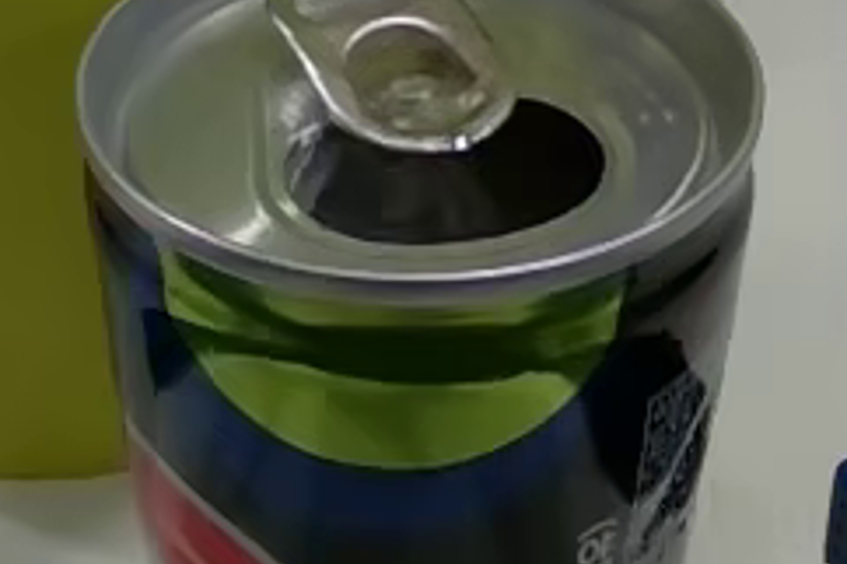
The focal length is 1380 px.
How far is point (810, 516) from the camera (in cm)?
19.5
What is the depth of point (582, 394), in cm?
9.3
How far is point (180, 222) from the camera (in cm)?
9.2
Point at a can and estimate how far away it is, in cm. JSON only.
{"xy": [421, 320], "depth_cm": 8.8}
